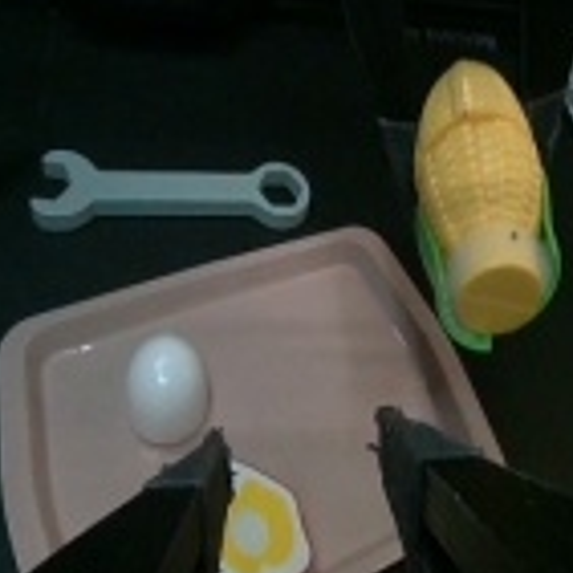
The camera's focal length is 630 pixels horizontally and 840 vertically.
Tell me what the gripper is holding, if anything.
The gripper is open and is not holding anything.

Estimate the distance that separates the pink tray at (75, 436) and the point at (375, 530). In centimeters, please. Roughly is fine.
14

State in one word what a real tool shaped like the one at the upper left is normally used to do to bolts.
Tighten

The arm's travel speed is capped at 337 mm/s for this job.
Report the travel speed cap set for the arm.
The arm's travel speed is capped at 337 mm/s.

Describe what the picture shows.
A pinkish tray with a white egg and a toy fried egg on it sits on a dark surface, with a light-coloured wrench and a toy ear of corn beside it and dark gripper fingers at the bottom.

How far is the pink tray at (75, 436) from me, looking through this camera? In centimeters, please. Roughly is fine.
29

